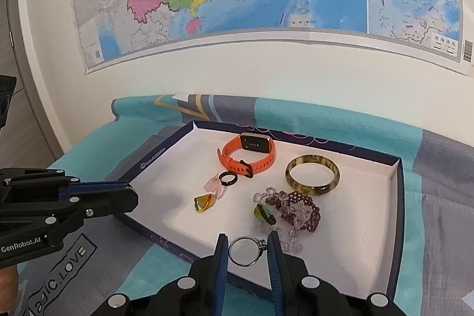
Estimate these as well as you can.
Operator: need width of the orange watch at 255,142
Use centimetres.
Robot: 6.9 cm
